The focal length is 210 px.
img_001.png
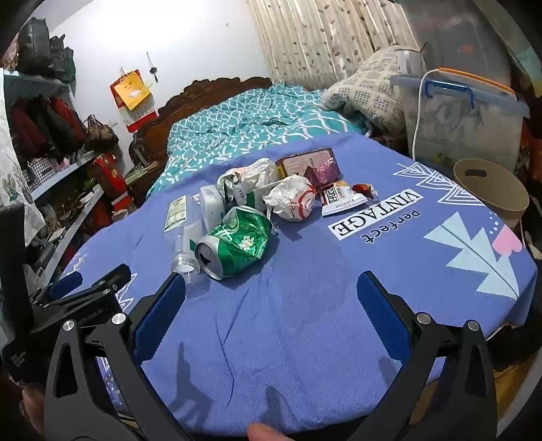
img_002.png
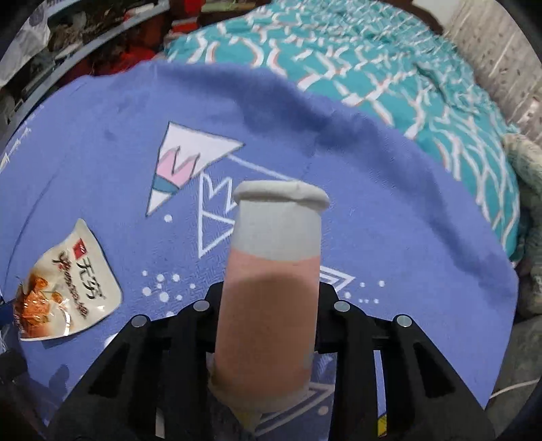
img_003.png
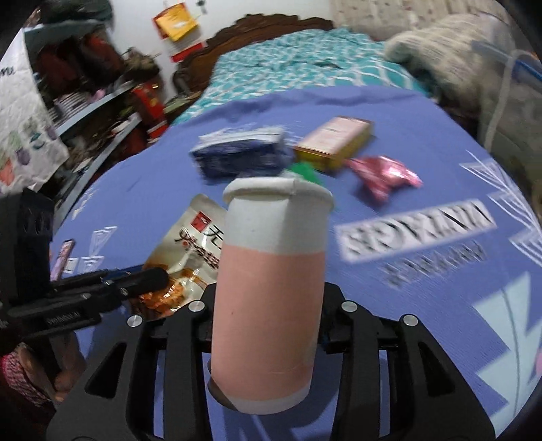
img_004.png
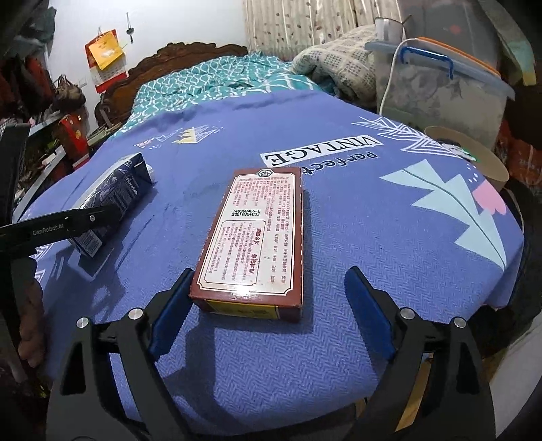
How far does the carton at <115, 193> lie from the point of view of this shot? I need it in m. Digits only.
0.166
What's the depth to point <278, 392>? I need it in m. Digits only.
0.076
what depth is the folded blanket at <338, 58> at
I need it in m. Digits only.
0.517
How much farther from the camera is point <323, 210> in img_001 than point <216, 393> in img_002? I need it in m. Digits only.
0.259
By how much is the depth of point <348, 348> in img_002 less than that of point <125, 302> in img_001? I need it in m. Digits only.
0.211
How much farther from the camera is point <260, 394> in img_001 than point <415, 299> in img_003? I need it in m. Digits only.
0.022
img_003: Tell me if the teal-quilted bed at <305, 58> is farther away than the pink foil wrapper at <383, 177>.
yes
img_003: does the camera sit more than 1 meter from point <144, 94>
yes
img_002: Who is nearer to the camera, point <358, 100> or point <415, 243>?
point <415, 243>
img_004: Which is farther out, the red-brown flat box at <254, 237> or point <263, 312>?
red-brown flat box at <254, 237>
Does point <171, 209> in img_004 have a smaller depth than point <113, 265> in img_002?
no
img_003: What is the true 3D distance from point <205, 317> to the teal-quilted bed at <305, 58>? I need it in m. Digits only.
1.411
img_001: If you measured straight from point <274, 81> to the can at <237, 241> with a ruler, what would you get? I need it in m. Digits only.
2.509
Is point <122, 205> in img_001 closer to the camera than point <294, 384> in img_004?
no
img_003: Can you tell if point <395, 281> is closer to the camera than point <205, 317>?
no
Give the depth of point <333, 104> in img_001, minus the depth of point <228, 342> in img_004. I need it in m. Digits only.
0.664
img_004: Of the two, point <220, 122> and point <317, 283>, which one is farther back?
point <220, 122>
